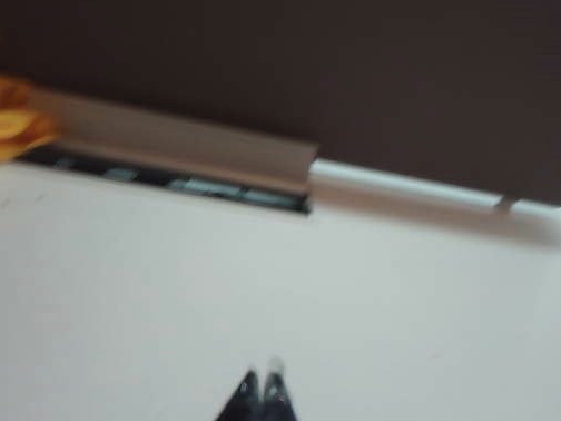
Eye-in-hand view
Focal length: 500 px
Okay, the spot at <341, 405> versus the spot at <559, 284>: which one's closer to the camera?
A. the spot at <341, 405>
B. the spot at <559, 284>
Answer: A.
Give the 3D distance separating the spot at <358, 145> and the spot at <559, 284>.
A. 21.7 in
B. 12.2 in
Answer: B.
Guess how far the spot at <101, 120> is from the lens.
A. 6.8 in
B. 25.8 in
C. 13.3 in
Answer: B.
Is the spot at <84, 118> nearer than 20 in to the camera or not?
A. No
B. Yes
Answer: A.
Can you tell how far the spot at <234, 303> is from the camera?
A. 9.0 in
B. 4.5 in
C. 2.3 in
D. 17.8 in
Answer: D.
